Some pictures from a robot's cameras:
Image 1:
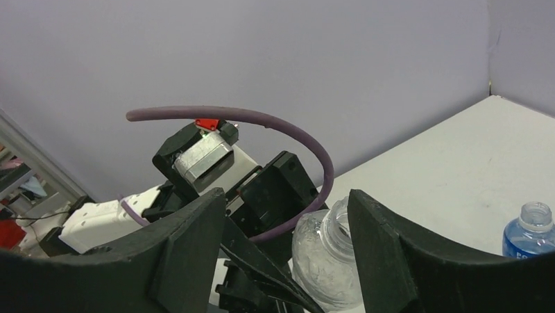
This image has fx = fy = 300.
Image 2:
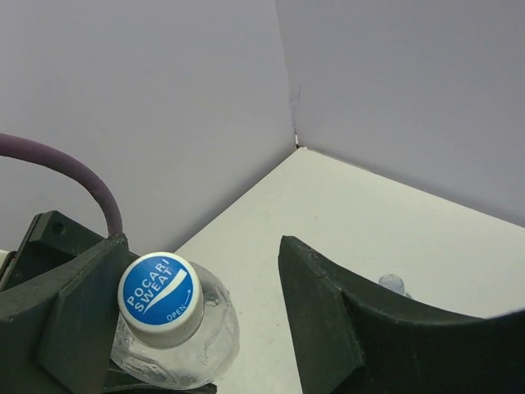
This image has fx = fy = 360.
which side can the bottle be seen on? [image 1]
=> right
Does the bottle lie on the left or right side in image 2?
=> left
